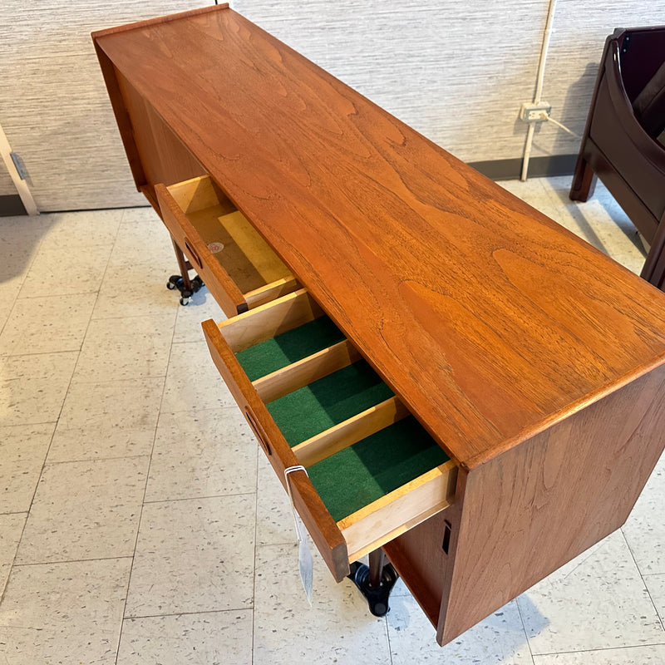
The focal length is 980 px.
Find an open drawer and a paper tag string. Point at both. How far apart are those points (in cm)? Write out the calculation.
Open drawer: at (330, 429), depth ~ 124.8 cm
Paper tag string: at (301, 539), depth ~ 131.5 cm
Difference across the image ~ 16.0 cm
Depth difference = 131.5 - 124.8 = 6.7 cm
Total distance = sqrt(difference across the image**2 + depth difference**2) = sqrt(16.0**2 + 6.7**2) = 17.3 cm
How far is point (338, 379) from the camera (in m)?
1.37
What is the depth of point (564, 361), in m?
1.20
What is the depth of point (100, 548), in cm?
175.0
